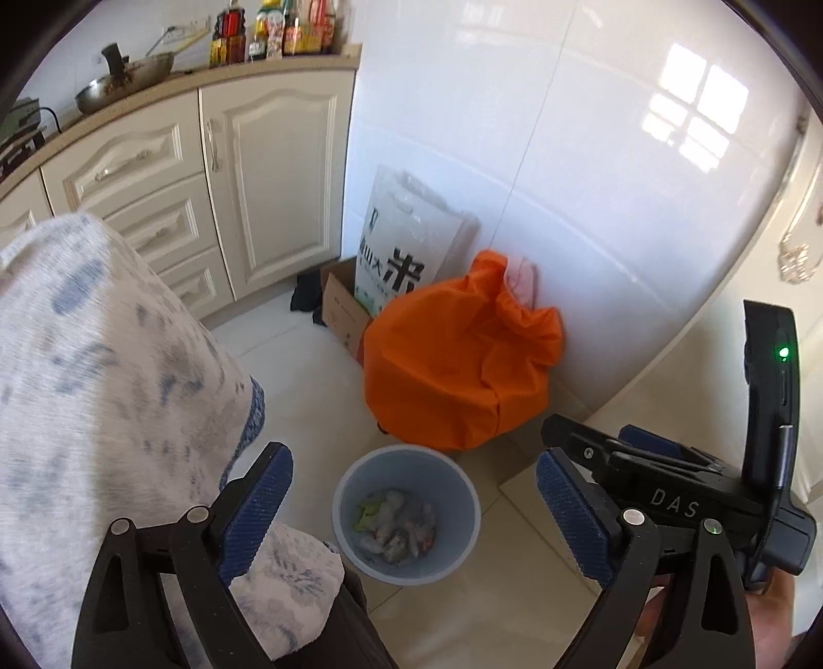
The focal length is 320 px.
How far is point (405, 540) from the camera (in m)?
0.62
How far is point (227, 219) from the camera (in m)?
0.68
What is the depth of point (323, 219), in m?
0.92
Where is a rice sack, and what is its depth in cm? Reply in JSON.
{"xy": [407, 242], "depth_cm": 61.9}
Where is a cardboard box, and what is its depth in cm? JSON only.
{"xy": [342, 309], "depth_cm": 85.1}
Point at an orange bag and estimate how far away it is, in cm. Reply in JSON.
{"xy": [453, 361], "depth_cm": 55.8}
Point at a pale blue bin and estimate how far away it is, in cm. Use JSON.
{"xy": [350, 479], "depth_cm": 50.3}
